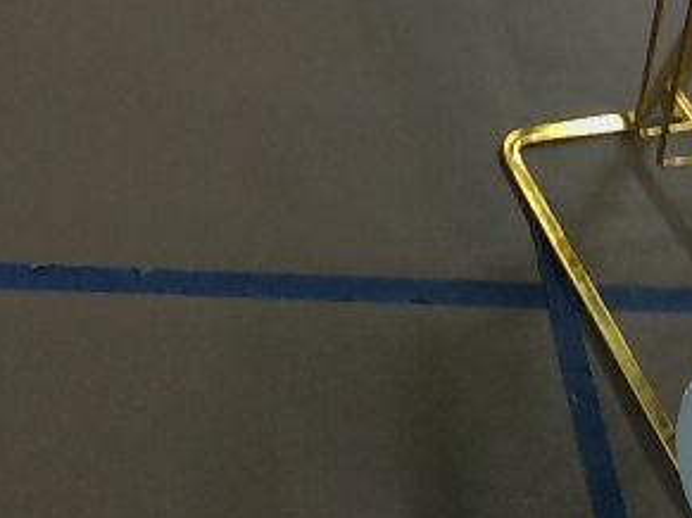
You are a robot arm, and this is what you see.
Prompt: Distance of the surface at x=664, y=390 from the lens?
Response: 0.350 m

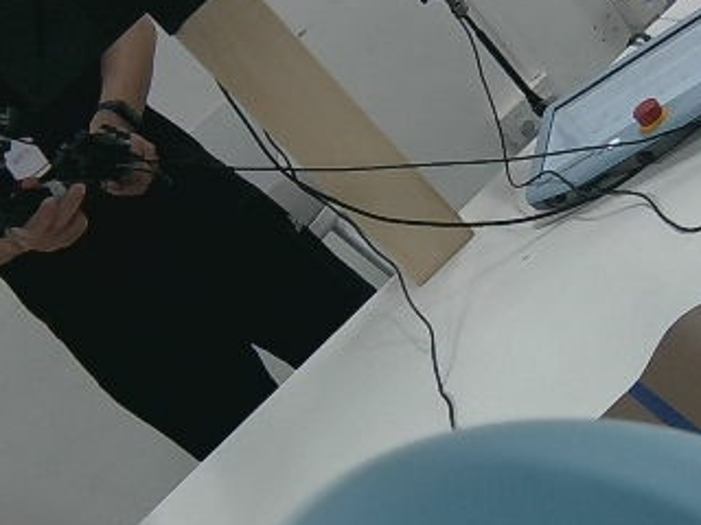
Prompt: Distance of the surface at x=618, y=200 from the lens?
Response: 1.015 m

